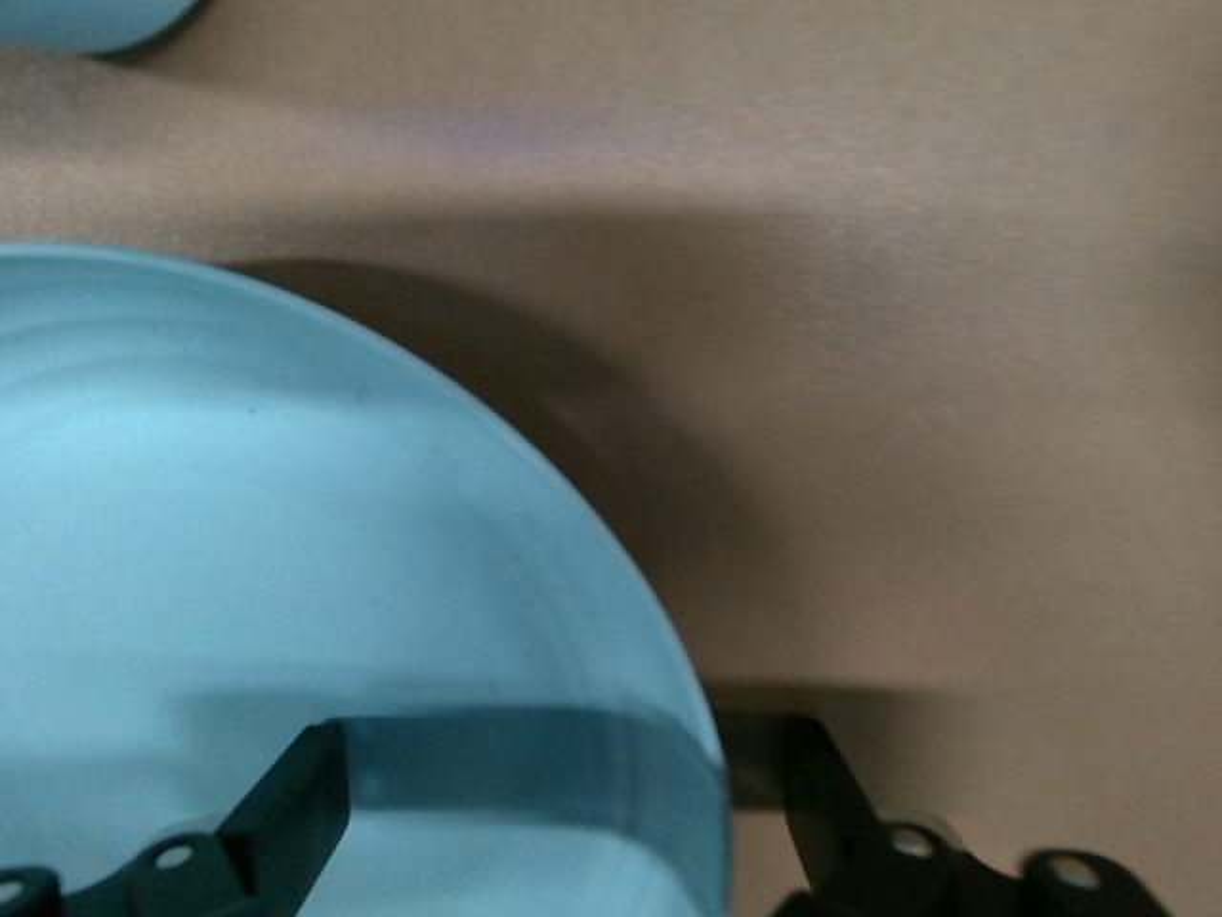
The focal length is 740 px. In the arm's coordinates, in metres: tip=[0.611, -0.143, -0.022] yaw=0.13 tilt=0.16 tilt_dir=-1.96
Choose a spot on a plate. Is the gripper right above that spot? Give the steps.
Plate: pixel (273, 530)
Going straight down, the gripper lands at: (566, 730)
Error right in the image ≈ -0.050 m
Error up in the image ≈ 0.053 m
Image right, in the arm's axes = (cos(yaw), sin(yaw)) = (cos(0.13), sin(0.13)) = (0.992, 0.130)
Image up, in the arm's axes = (-sin(yaw), cos(yaw)) = (-0.130, 0.992)
Move = error right × image right + error up × image up = -0.050 × (0.992, 0.130) + 0.053 × (-0.130, 0.992) = (-0.056, 0.046) m
Goal = tip + move = (0.611, -0.143) + (-0.056, 0.046) = (0.555, -0.097) m
Distance to move = √((-0.056)² + 0.046²) = 0.072 m
Lined up (within 0.02 m)? 0.072 ≥ 0.02, so no
